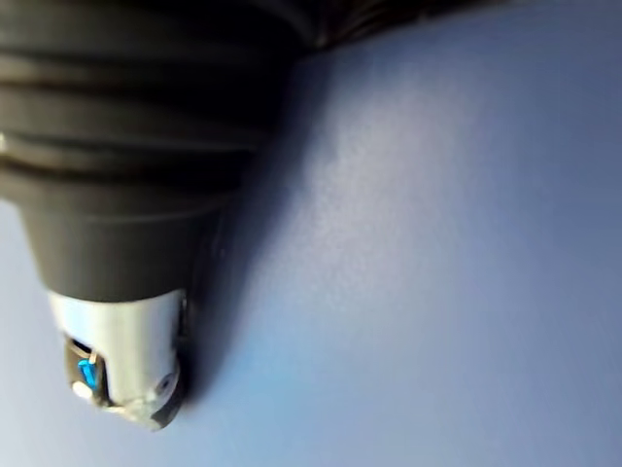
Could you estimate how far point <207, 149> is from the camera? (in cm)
Depth: 6.5 centimetres.
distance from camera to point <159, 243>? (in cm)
7.3 centimetres from the camera.
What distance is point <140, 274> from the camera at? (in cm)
I'd say 7.5 centimetres.
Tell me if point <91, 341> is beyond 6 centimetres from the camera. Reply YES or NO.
YES
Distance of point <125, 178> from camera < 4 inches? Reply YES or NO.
YES
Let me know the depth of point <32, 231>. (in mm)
About 69 millimetres.
